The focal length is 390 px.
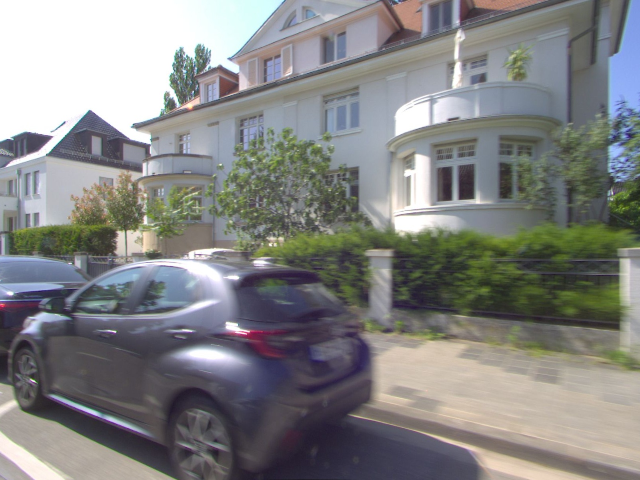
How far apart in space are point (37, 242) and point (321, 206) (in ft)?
37.0

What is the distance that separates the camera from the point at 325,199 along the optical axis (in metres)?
13.5

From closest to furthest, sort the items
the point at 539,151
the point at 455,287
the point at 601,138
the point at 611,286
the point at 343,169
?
1. the point at 611,286
2. the point at 455,287
3. the point at 601,138
4. the point at 539,151
5. the point at 343,169

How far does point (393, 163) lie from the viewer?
47.1 feet

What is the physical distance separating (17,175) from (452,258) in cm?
3628

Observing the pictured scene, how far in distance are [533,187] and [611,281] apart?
22.4ft

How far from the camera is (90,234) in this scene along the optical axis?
13.5m

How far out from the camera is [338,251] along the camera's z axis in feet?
25.2

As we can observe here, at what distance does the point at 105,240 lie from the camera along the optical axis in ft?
45.0

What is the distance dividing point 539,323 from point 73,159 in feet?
107

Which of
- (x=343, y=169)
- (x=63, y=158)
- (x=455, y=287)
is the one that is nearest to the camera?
(x=455, y=287)

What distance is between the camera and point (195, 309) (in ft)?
15.4

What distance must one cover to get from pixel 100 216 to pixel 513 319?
57.7 feet

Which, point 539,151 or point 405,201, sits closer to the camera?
point 539,151

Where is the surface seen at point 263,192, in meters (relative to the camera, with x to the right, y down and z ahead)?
(-2.06, -1.64, 14.10)

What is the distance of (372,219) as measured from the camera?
1481cm

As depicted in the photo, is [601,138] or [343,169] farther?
[343,169]

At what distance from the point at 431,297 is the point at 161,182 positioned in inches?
638

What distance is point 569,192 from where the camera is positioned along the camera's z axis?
10.3 metres

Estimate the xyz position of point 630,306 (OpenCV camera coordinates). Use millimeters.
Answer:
(3961, 813, 5144)

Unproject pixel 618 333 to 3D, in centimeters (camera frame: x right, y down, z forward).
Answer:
(390, 117, 526)

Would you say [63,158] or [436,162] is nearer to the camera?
[436,162]

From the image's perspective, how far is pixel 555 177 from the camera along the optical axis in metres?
10.3
